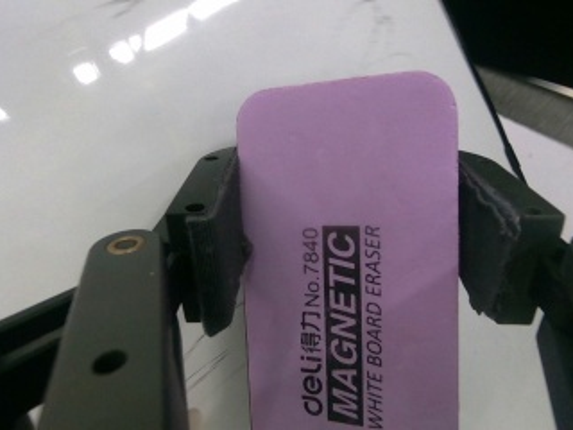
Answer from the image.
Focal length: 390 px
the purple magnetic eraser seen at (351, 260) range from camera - 94 millimeters
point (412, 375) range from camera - 95 millimeters
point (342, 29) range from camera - 140 millimeters
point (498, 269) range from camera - 78 millimeters
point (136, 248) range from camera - 77 millimeters
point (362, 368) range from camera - 98 millimeters
